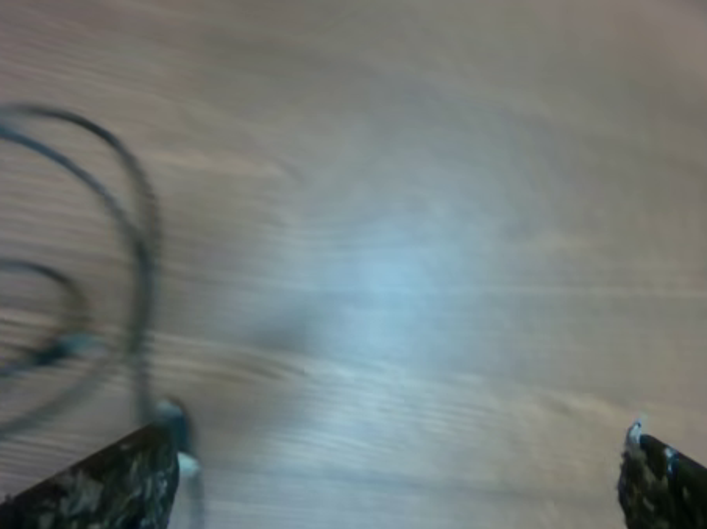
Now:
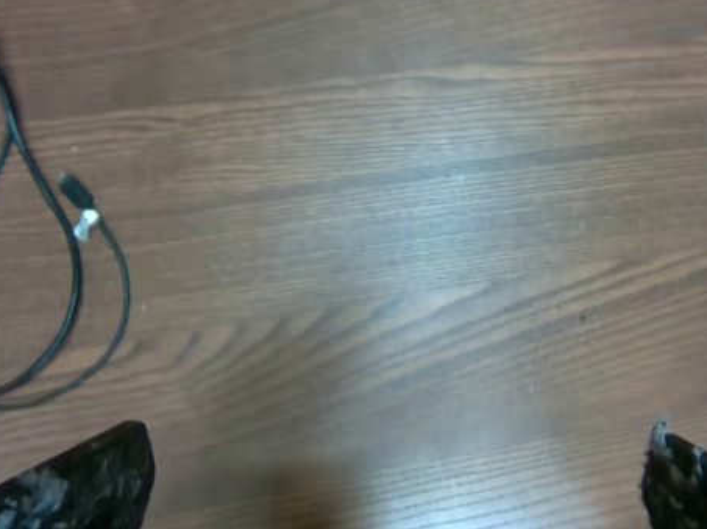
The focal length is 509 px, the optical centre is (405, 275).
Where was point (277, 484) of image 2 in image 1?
out of view
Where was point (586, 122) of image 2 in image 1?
hidden
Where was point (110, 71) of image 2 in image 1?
[256, 301]
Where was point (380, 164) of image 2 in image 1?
[484, 474]
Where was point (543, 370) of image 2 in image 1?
out of view
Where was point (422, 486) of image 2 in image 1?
out of view
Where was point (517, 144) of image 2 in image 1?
[607, 484]
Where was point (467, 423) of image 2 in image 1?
out of view
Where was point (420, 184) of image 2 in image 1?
[514, 504]
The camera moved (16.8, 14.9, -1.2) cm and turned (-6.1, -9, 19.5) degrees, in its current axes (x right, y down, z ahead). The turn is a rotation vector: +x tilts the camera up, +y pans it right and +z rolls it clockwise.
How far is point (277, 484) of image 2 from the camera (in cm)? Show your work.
Match in image 1: out of view, so can't triangulate
Depth by eye ≈ 35.1 cm
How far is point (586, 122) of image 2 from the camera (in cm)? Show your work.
Match in image 1: hidden, so can't triangulate
Depth by eye ≈ 38.5 cm
